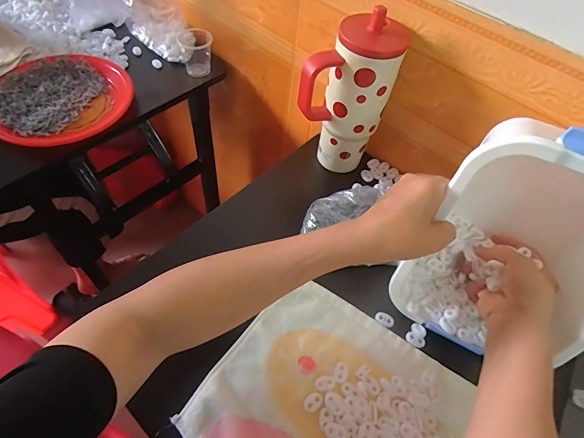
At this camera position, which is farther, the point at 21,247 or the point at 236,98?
the point at 21,247

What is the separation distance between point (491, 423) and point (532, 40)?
376 millimetres

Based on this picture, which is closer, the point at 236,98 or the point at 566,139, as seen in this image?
the point at 566,139

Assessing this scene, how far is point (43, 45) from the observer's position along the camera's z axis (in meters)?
0.743

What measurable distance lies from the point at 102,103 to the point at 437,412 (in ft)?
2.294

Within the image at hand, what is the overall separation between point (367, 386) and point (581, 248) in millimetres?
293

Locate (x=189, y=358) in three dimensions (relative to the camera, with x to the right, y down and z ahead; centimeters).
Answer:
(-11.8, 16.0, 42.2)

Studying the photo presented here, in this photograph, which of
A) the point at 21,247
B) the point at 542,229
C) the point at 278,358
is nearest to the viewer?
the point at 278,358

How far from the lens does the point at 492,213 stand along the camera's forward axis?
485 millimetres

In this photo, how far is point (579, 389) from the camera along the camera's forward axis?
0.438 m

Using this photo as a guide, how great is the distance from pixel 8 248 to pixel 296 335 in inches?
53.13

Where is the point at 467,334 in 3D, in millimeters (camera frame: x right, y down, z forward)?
(206, 136, 445)

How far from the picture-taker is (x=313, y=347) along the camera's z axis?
436mm

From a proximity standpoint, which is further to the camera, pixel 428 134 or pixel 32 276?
pixel 32 276

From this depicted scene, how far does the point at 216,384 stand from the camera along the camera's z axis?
400 millimetres

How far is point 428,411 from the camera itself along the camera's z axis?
0.400 metres

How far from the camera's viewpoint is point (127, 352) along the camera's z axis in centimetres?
29.4

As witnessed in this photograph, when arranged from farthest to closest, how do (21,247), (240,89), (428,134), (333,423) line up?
1. (21,247)
2. (240,89)
3. (428,134)
4. (333,423)

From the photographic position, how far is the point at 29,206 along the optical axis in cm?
81.4

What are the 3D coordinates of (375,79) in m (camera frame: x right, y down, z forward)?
(0.102, -0.171, 0.459)

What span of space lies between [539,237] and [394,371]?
0.246m

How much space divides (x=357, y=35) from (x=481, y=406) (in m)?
0.420

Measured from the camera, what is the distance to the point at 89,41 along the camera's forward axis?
2.475 feet
